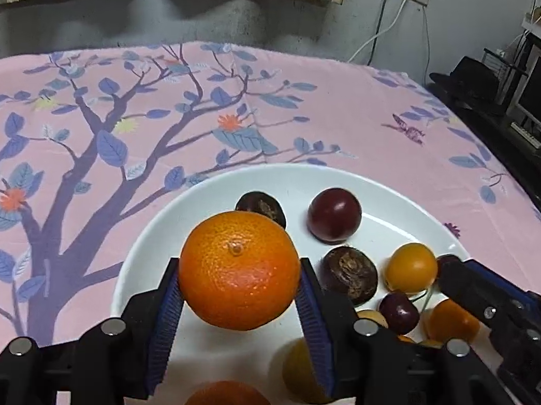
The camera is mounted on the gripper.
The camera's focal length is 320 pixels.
To grasp the orange, what opening width is needed, in millimeters? Answer in a sentence.
Answer: The width across the orange works out to 41 mm.
How far is the orange at (238, 269) from the plate at (140, 263), in millimeters? Answer in a sentence.
Answer: The distance from the orange to the plate is 95 mm.
distance from camera to the orange, in millimeters? Answer in a sentence.
Answer: From the viewpoint of this photo, the orange is 94 mm away.
How far off is the plate from whoever took this picture, in millimeters? Answer in a sentence.
Answer: In this image, the depth of the plate is roughly 170 mm.
